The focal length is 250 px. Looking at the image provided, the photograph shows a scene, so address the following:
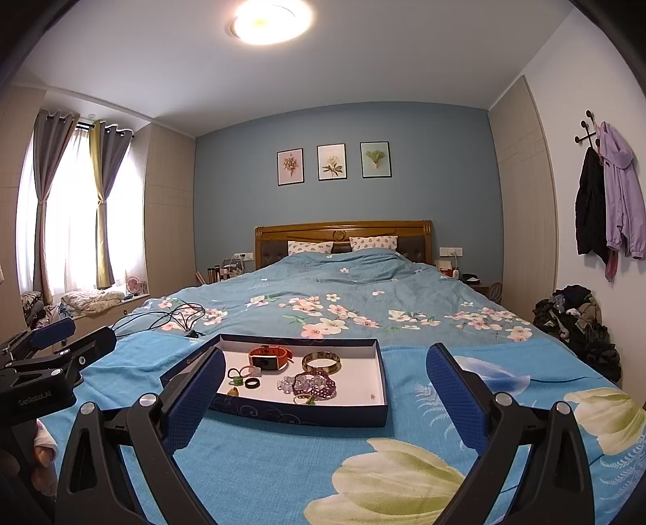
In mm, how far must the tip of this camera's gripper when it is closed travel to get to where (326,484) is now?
143

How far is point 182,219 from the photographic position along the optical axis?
2573 mm

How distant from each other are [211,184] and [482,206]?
10.148 feet

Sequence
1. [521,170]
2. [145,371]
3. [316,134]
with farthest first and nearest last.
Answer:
1. [316,134]
2. [521,170]
3. [145,371]

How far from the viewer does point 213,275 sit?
8.080 feet

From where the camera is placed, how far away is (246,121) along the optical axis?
2438 millimetres

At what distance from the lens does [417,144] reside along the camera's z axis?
2.147 meters

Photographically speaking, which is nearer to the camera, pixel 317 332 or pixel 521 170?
pixel 317 332

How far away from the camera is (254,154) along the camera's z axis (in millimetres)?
2491

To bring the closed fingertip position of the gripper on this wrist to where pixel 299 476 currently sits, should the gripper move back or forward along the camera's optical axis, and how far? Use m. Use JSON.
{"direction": "forward", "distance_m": 0.040}

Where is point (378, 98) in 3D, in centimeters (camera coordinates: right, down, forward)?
(57.3, -190.7, 205.5)

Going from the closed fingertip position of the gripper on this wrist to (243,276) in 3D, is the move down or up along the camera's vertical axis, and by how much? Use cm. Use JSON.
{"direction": "up", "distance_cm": 6.1}

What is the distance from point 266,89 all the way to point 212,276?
6.577 feet

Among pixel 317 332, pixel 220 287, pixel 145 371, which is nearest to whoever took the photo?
pixel 145 371

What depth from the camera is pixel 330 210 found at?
7.995 feet

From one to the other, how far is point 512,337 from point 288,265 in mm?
1738

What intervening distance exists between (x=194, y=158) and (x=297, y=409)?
11.112 ft

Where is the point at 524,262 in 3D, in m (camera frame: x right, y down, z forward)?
(1.824, -0.158, 1.714)

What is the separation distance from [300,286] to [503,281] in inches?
88.79

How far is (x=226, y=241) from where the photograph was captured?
272.4 centimetres

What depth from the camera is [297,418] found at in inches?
9.50

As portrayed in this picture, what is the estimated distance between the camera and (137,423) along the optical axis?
4.7 centimetres

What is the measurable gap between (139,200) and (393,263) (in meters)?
2.572

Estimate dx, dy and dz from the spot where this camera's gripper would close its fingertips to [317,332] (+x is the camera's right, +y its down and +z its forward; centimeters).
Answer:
(-1.9, 10.6, 53.6)

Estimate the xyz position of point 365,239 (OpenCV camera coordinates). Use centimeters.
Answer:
(37.1, -36.3, 219.8)

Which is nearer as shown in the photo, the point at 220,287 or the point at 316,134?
the point at 220,287

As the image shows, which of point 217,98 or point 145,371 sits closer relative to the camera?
point 145,371
